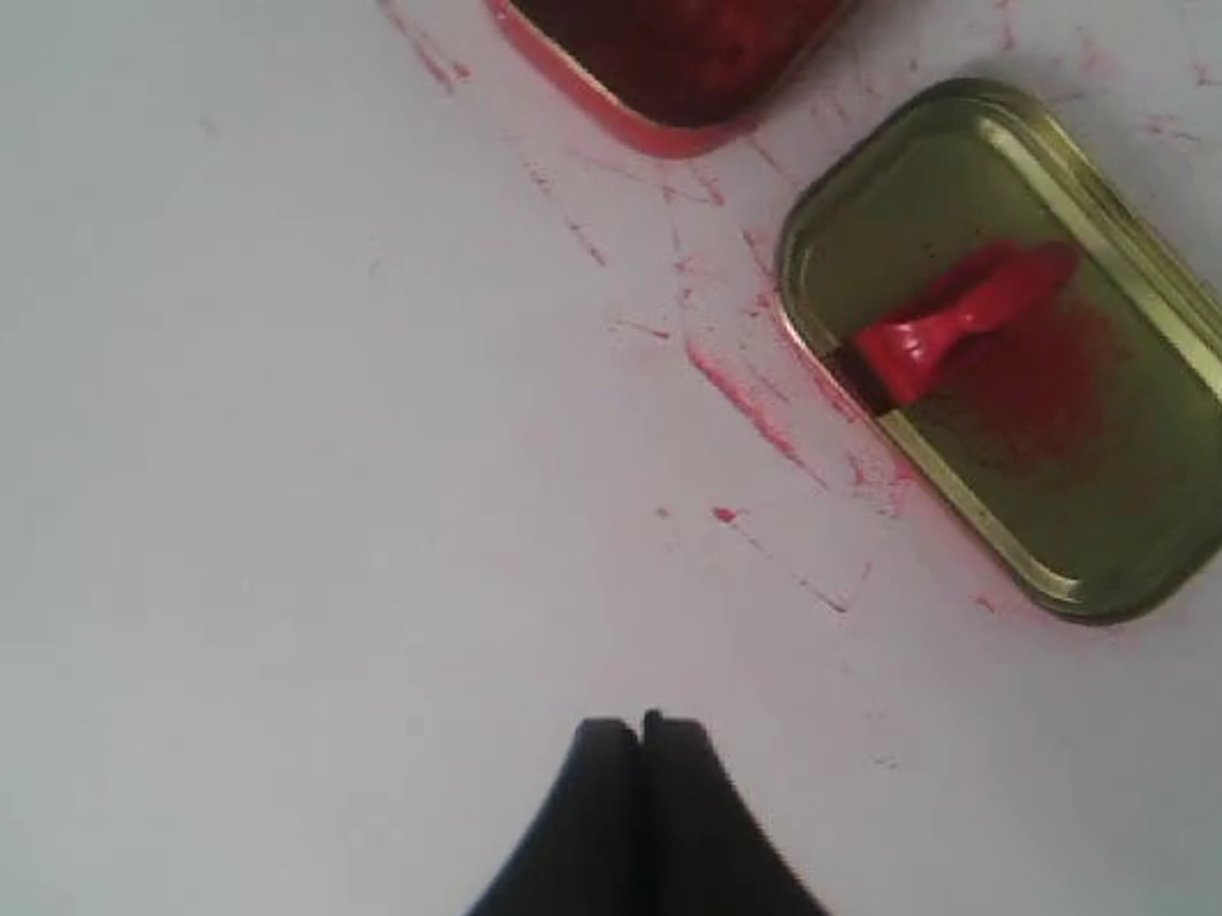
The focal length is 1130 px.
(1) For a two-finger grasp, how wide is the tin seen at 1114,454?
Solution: approximately 0.086 meters
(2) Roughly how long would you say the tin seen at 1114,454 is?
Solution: approximately 0.136 meters
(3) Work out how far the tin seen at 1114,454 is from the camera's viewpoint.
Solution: approximately 0.289 meters
